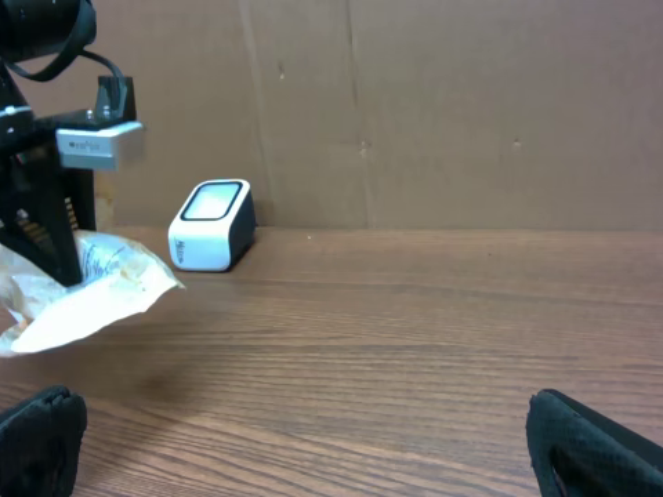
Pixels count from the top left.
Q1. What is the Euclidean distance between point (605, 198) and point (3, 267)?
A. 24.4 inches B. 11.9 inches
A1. A.

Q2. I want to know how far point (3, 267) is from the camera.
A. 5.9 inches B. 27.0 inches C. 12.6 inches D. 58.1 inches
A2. C.

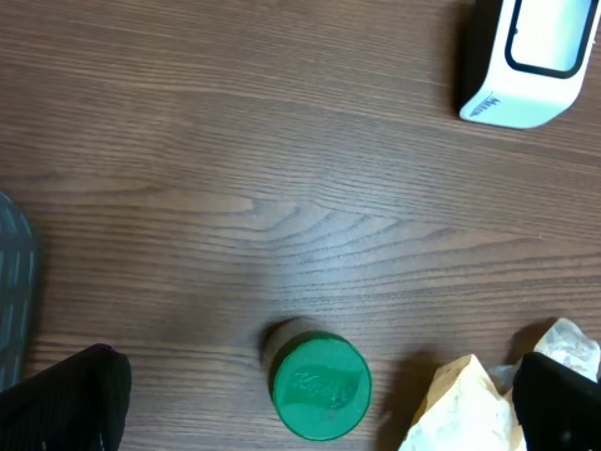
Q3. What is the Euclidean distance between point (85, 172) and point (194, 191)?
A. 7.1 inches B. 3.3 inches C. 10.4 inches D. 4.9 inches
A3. B.

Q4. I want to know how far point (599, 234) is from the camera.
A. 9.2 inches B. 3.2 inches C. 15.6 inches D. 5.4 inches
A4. C.

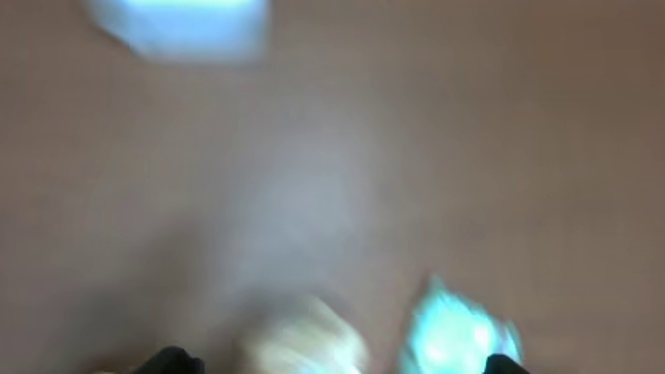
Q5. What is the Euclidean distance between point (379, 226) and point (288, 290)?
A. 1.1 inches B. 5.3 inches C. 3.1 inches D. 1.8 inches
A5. C.

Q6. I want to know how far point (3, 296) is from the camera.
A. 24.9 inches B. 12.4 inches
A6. B.

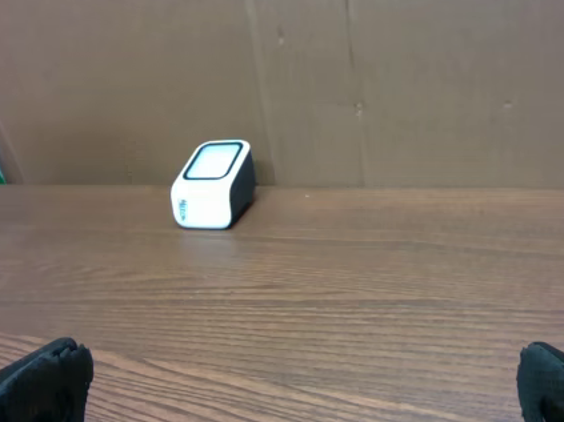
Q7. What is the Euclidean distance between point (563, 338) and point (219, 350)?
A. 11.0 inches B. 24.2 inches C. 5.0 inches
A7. A.

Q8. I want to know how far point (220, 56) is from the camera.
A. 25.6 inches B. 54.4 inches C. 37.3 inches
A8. A.

